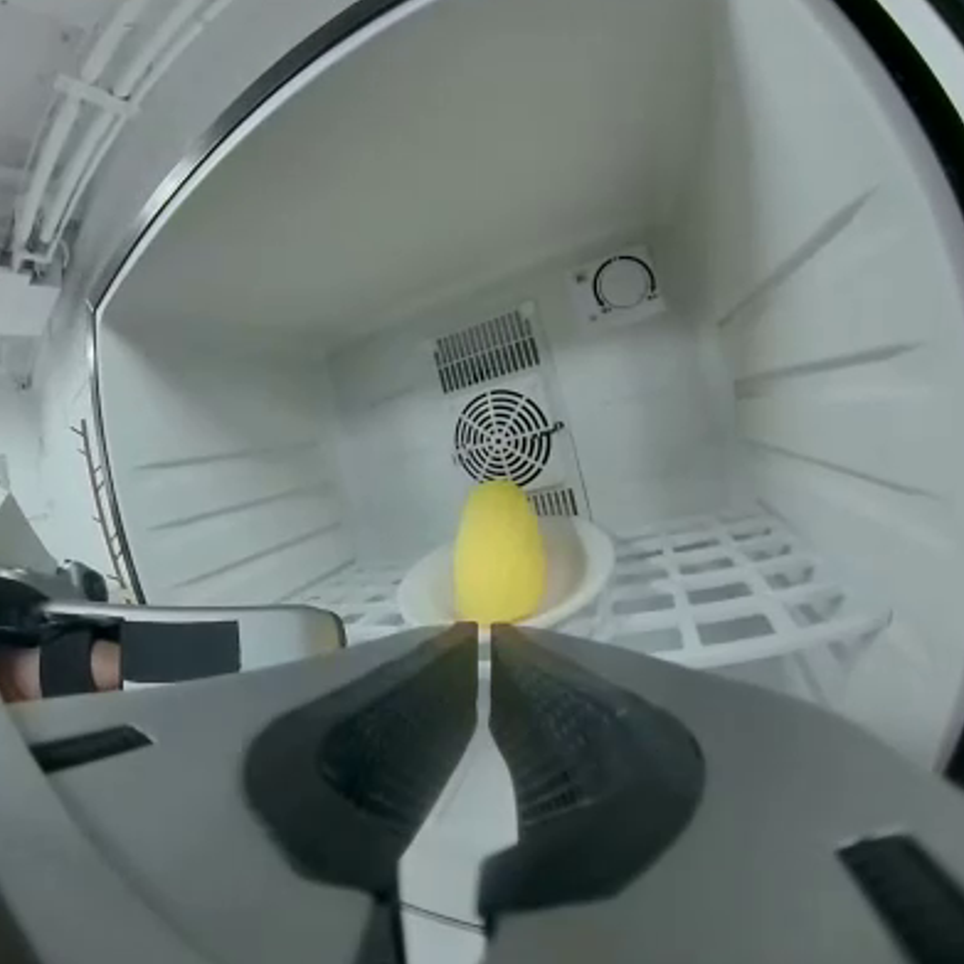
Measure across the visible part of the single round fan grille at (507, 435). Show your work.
Actual size ≈ 7.9 cm
Edges: (454, 432), (550, 438)
Size in pixels = √((550 − 454)² + (438 − 432)²) = 96 px
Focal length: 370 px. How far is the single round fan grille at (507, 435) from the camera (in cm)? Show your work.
Depth = focal length × actual size / size in pixels = 370 × 7.9 / 96 = 30.4 cm
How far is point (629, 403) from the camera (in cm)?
26.3
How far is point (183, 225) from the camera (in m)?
0.140
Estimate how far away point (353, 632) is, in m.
0.186
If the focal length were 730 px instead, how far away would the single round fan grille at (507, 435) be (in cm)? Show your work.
Depth = focal length × actual size / size in pixels = 730 × 7.9 / 96 = 60.1 cm
